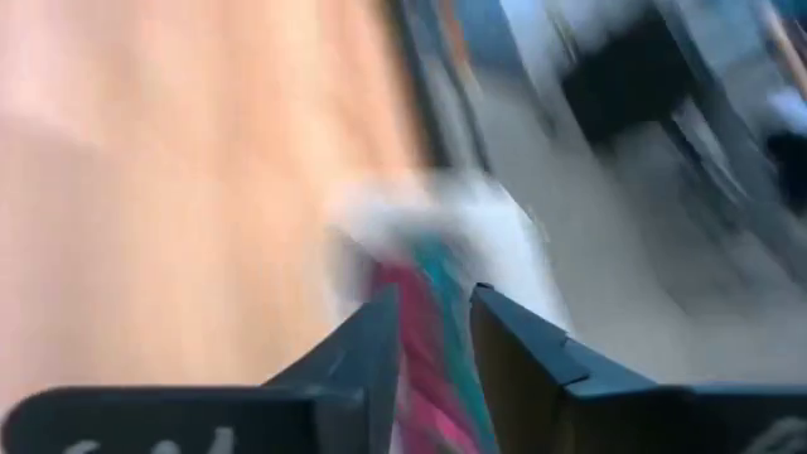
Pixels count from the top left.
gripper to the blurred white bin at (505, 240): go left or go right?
Right, as far as I can tell.
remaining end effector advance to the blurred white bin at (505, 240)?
Roughly 16.4 centimeters.
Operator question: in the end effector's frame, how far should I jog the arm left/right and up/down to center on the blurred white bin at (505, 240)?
Shift 6.0 centimeters right and 5.0 centimeters down.
